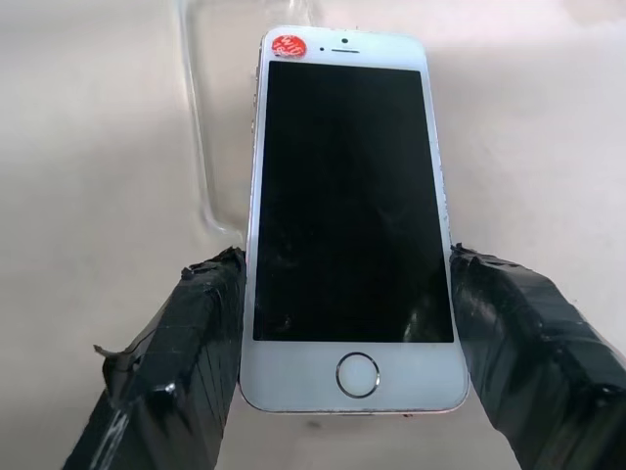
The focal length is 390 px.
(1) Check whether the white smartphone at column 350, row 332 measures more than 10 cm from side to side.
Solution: nope
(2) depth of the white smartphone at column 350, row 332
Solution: Somewhere near 9.4 cm.
